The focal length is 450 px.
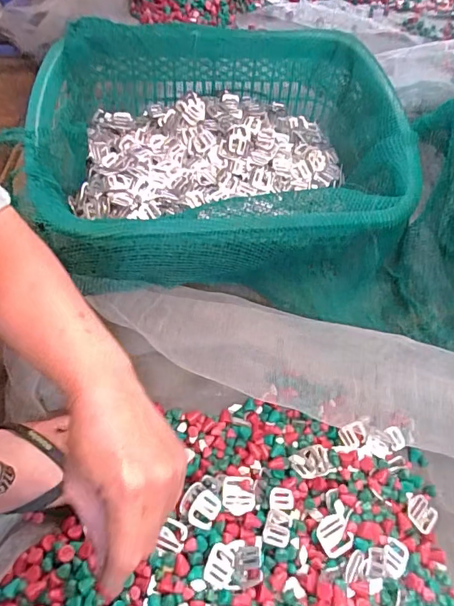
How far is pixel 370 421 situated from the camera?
0.552 meters

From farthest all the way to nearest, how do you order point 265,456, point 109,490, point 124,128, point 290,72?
1. point 290,72
2. point 124,128
3. point 265,456
4. point 109,490

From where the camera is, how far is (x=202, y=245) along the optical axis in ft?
1.601

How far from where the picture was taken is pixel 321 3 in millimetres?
979

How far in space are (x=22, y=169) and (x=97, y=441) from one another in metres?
0.324

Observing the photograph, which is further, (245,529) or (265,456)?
(265,456)

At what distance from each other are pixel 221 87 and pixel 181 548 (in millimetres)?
621

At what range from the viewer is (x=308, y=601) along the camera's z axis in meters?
0.421

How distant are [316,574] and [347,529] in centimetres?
5.2

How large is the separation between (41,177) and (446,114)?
1.798 feet

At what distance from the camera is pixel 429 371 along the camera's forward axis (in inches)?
20.21

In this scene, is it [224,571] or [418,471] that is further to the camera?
[418,471]

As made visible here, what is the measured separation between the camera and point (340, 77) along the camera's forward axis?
0.682m

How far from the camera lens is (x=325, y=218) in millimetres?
493

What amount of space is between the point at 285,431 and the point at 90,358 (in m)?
0.292

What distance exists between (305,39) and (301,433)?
1.814 feet

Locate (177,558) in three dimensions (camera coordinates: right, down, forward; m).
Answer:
(-0.046, 0.240, 0.441)

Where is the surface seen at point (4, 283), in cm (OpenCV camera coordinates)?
(-15.2, -1.4, 31.4)

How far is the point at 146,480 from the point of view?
0.284m

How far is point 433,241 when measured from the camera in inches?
25.90

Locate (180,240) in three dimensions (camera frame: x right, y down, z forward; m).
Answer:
(-0.049, -0.067, 0.479)

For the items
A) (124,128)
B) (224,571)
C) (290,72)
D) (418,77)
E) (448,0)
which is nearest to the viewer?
(224,571)
